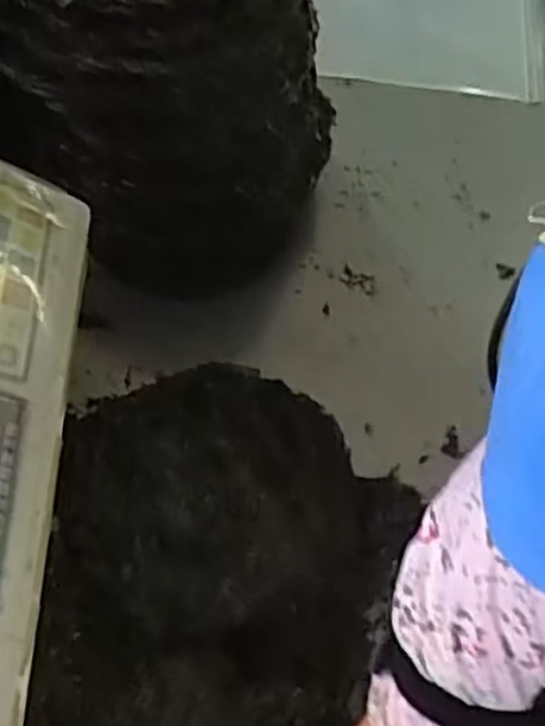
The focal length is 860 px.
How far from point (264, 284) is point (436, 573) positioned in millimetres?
365

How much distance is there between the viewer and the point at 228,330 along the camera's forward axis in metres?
0.688

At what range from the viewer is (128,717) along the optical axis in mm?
505

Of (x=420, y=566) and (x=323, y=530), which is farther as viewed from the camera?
(x=323, y=530)

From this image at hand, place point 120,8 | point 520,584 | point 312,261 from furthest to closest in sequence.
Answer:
1. point 312,261
2. point 120,8
3. point 520,584

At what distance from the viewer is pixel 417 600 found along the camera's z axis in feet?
1.203

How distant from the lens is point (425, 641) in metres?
0.366

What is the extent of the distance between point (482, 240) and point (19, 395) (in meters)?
0.455

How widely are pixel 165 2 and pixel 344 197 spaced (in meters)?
0.303

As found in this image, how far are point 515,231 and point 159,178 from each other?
336mm

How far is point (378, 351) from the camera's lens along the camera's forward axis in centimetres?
67.5

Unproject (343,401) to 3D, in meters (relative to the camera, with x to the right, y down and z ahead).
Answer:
(0.054, 0.029, 0.648)

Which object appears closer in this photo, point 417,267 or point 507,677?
point 507,677

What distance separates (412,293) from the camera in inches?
27.83

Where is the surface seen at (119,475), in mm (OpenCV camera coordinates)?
(-102, 74, 566)

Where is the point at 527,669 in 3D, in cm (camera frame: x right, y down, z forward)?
(10.1, 12.2, 34.6)

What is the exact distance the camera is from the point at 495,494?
32.3 centimetres

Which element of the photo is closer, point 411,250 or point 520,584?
point 520,584

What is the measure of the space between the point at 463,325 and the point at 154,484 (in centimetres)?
28.5

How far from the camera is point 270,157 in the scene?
60.4 centimetres

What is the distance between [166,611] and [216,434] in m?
0.126

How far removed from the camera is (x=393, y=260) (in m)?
0.717

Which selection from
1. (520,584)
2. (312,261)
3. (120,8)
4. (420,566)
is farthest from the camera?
(312,261)
